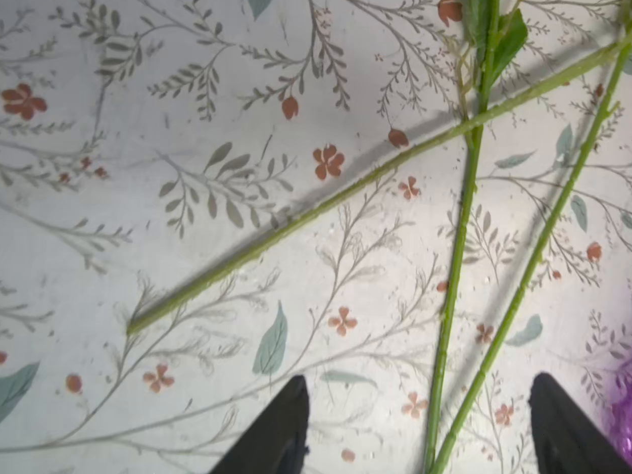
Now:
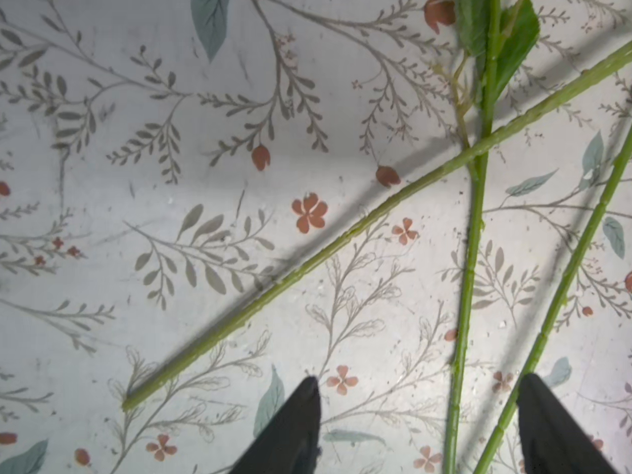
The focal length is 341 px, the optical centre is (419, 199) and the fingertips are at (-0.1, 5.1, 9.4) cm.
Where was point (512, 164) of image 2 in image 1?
[501, 141]
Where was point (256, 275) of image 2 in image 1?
[274, 213]
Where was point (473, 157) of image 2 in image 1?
[471, 128]
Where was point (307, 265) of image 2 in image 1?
[323, 206]
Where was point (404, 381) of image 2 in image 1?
[398, 327]
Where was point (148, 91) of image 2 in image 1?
[195, 36]
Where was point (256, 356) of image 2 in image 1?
[265, 291]
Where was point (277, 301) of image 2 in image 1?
[290, 239]
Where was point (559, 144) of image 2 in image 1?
[538, 129]
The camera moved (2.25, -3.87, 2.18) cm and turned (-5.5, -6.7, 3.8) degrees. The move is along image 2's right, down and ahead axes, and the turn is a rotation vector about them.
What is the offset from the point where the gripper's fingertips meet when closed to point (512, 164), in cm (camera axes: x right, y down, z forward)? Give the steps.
Same point in image 1: (501, 141)
Lens distortion: small
Without the rotation = (501, 141) rotated by (5.5, 6.7, -3.8) degrees = (542, 97)
Shift in y = 97 - 164 = -67 px
Pixels from centre = 97 - 199 = -102 px
Depth = (focal length * move down - pixels from centre * move ahead) / shift = (341 * (-3.87) - (-102) * 2.18) / (-67) = (-1319.67 - (-222.36)) / (-67) = -1097.31 / (-67) = 16.4 cm
Right of the camera = (x - centre x) * depth / focal length = (512 - 419) * 16.4 / 341 = 4.5 cm
Down from the camera = (y - centre y) * depth / focal length = (164 - 199) * 16.4 / 341 = -1.7 cm
From the fingertips = (right, down, depth) - fingertips = (4.5, -1.7, 16.4) - (-0.1, 5.1, 9.4) = (4.6, -6.8, 7.0) cm
Between the fingers? no
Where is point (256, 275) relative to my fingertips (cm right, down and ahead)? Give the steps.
Same point in image 1: (274, 213)
Lens distortion: small
Without the rotation = (274, 213) rotated by (5.5, 6.7, -3.8) degrees = (319, 188)
Shift in y = 188 - 275 = -87 px
Pixels from centre = 188 - 199 = -11 px
Depth = (focal length * move down - pixels from centre * move ahead) / shift = (341 * (-3.87) - (-11) * 2.18) / (-87) = (-1319.67 - (-23.98)) / (-87) = -1295.69 / (-87) = 14.9 cm
Right of the camera: about -7.1 cm
Down from the camera: about 3.1 cm
From the fingertips = (right, down, depth) - fingertips = (-7.1, 3.1, 14.9) - (-0.1, 5.1, 9.4) = (-7.0, -2.0, 5.5) cm
Between the fingers? no
